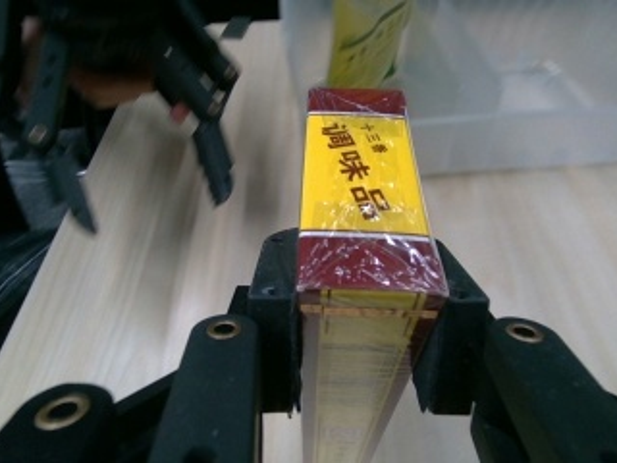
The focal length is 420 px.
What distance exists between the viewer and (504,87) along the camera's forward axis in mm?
340

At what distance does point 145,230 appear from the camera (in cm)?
25.3

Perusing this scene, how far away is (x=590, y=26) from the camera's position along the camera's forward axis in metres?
0.313

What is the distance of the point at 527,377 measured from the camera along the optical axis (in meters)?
0.058

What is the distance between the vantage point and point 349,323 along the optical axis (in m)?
0.073

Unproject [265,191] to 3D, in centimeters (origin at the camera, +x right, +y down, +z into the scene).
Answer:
(-2.8, -2.5, 27.1)

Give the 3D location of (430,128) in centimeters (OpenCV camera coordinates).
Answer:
(6.9, -5.8, 23.7)

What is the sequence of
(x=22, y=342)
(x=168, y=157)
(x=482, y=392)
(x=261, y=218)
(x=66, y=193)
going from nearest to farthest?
(x=482, y=392), (x=66, y=193), (x=22, y=342), (x=261, y=218), (x=168, y=157)

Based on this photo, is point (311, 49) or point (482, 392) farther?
point (311, 49)

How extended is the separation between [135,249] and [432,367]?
20.8 cm

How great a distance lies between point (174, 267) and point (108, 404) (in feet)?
0.603

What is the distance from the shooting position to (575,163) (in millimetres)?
274

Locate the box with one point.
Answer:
(363, 184)

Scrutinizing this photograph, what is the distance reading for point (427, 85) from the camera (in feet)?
1.102

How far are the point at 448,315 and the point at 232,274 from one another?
0.170m

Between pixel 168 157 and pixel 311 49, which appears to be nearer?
pixel 168 157

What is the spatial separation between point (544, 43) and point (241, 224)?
29.1 centimetres

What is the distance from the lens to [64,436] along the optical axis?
0.163 ft
